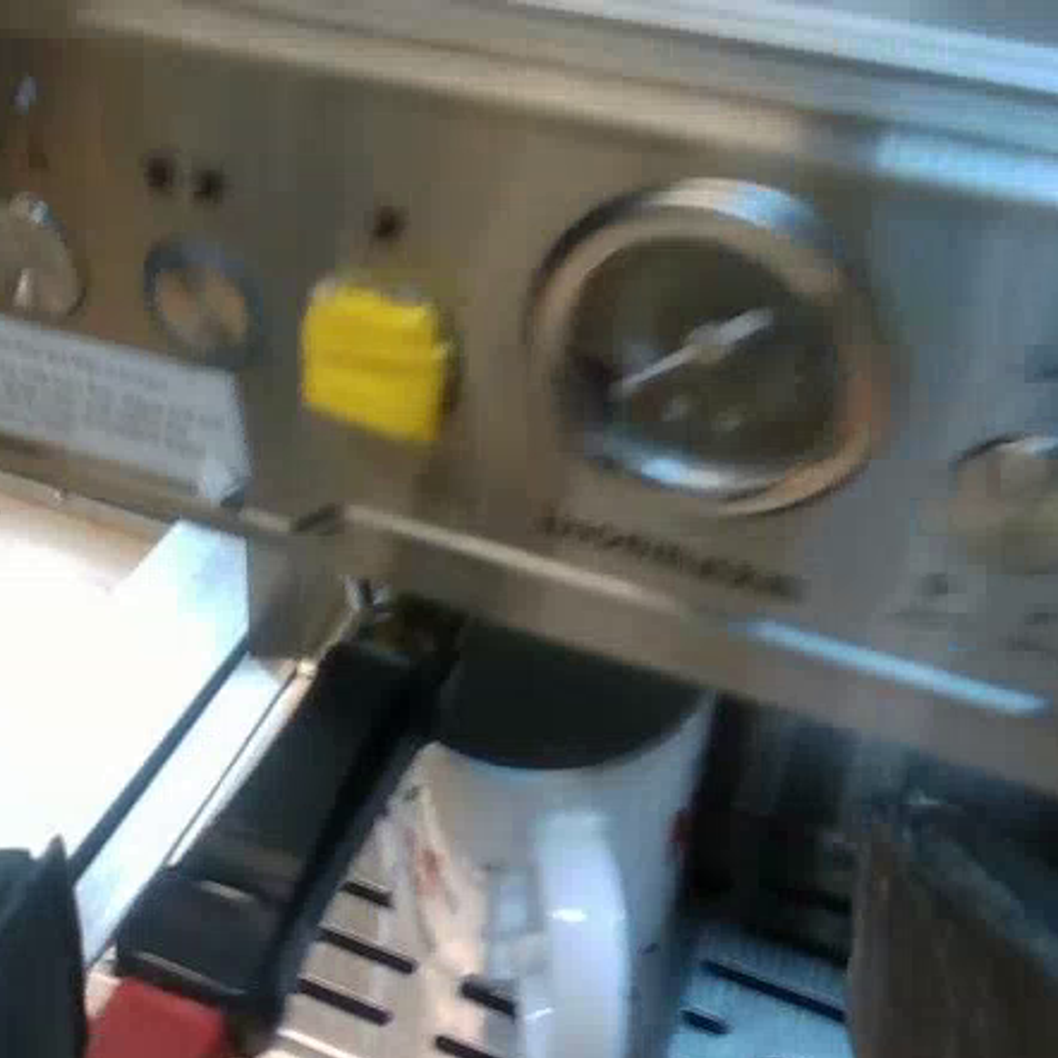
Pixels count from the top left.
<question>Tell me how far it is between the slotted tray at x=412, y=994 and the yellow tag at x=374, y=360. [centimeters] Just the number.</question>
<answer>22.7</answer>
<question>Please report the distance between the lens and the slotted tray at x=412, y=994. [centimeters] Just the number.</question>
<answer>38.2</answer>
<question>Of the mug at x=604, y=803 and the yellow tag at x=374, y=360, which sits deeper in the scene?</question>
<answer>mug</answer>
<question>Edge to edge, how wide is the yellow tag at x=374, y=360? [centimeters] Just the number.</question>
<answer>2.3</answer>
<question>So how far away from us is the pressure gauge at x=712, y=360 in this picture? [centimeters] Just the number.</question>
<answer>18.7</answer>
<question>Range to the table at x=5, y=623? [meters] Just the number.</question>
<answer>0.551</answer>
